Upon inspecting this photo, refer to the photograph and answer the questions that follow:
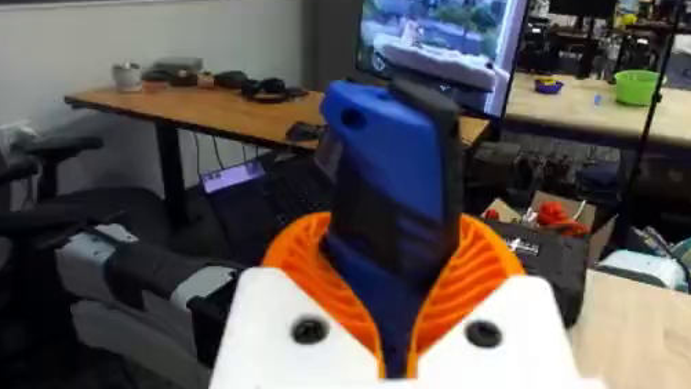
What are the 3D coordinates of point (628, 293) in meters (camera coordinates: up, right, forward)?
(-0.155, 0.443, 0.763)

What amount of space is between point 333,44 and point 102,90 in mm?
1709

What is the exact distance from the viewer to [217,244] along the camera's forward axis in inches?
103.16

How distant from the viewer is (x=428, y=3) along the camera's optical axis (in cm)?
149.9

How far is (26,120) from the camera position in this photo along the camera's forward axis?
2.14 m

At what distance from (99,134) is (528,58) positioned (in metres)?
2.18

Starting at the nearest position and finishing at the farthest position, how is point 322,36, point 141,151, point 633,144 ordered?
1. point 633,144
2. point 141,151
3. point 322,36

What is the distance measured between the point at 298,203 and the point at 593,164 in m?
2.40

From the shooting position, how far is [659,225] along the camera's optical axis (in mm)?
1988

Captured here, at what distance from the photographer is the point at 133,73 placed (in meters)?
2.12

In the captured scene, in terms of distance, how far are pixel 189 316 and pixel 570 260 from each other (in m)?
0.57

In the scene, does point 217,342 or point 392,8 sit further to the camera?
point 392,8

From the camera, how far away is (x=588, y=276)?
803mm

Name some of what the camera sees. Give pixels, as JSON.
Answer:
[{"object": "screwdriver", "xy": [395, 184]}]

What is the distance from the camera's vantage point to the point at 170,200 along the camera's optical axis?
9.117 ft

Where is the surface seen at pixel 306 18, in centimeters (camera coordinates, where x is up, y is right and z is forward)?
(123.8, -26.7, 355.6)

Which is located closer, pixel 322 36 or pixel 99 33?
pixel 99 33

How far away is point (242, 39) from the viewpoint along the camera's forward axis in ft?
10.04
